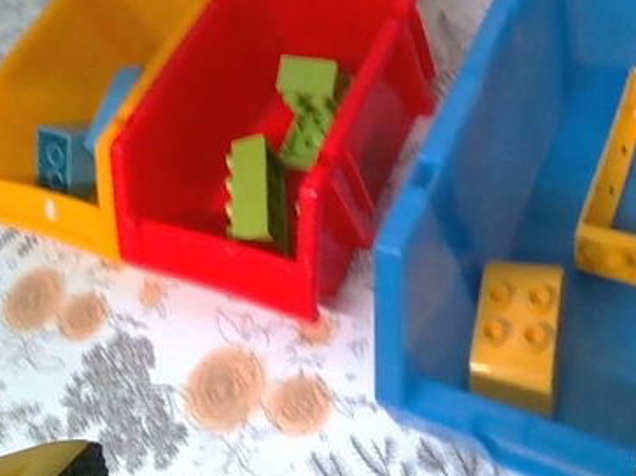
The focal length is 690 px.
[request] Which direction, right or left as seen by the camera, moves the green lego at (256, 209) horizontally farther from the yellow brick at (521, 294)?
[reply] Left.
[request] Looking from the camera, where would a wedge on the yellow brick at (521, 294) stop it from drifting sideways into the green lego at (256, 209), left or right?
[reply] Left.
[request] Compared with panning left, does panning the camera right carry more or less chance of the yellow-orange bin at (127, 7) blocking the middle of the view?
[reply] Less.
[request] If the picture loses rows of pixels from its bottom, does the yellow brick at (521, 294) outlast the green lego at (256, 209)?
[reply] No.
